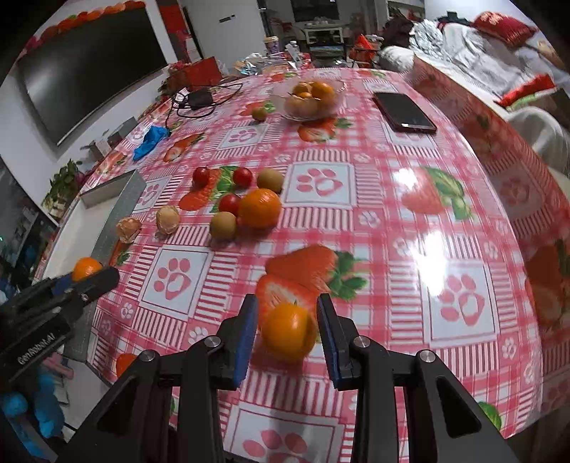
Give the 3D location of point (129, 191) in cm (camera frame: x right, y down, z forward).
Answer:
(-22.9, -7.6, 25.4)

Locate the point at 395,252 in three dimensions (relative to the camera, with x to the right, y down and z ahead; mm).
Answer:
(87, 7, 161)

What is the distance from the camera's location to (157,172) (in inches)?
12.23

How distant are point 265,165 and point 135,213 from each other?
0.656 feet

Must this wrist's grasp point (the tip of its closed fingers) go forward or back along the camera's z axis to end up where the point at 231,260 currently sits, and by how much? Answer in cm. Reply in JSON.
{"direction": "forward", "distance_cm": 5.5}

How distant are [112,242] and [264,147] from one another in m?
0.244

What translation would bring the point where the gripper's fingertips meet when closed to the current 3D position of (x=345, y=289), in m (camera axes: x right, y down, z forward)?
(0.041, -0.004, 0.024)

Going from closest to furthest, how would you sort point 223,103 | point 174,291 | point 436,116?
1. point 174,291
2. point 436,116
3. point 223,103

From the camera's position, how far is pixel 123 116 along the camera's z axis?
1528mm

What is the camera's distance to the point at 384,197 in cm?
19.3

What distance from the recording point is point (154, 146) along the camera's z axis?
1.272ft

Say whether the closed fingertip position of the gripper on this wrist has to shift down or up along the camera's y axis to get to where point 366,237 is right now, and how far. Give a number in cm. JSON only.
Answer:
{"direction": "up", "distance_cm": 4.2}

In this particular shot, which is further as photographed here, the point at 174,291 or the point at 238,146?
the point at 238,146

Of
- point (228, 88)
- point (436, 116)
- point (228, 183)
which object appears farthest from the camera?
point (228, 88)

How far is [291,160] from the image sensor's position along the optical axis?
0.247 m

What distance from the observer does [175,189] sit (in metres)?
0.263

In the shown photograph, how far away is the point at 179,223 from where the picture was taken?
22.5 centimetres

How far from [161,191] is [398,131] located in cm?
34.9

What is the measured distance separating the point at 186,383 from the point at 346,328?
6.5 cm

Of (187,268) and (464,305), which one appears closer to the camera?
(464,305)

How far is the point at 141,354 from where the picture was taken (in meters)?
0.062

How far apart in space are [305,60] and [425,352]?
1399mm

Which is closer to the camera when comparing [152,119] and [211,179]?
[211,179]

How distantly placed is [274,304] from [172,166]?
0.936 ft

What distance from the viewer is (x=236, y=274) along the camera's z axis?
176mm

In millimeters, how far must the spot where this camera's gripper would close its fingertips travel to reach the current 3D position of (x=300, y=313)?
20

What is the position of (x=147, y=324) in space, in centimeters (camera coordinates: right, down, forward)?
(-12.8, 7.4, 16.2)
